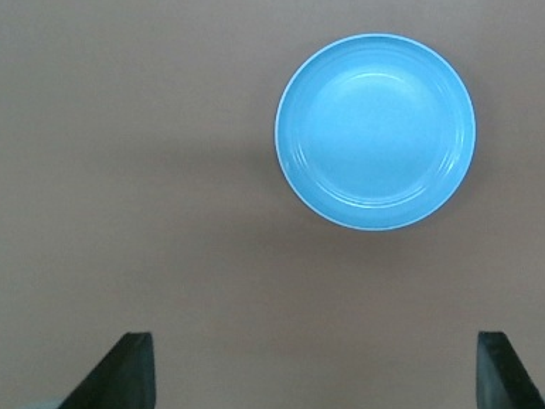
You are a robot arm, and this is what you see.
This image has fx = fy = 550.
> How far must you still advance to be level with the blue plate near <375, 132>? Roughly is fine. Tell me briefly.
Roughly 399 millimeters ahead of the tips.
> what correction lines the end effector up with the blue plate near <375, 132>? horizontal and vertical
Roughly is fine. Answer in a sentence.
Move 34 millimeters right and 31 millimeters up.
